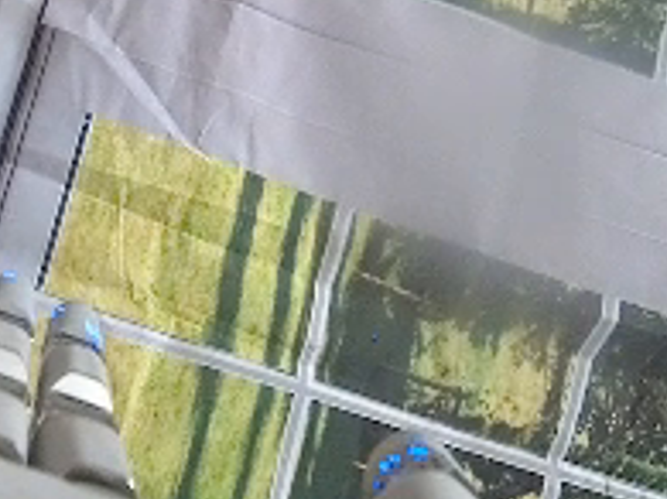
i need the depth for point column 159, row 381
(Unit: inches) 20 in from the camera.
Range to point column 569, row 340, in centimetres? Roughly 61 cm from the viewpoint.
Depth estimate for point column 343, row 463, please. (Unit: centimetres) The depth is 55 cm.
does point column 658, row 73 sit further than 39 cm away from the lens Yep.
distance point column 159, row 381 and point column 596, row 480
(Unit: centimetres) approx 31 cm
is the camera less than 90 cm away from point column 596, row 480 Yep.
